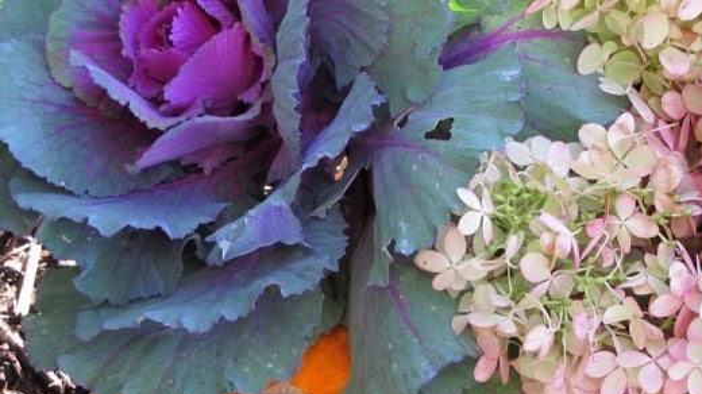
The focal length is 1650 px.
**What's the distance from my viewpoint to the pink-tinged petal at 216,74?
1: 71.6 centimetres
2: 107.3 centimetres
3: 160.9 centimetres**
1

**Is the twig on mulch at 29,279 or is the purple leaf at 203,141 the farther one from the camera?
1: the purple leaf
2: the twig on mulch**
2

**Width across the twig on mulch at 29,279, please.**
0.8 centimetres.

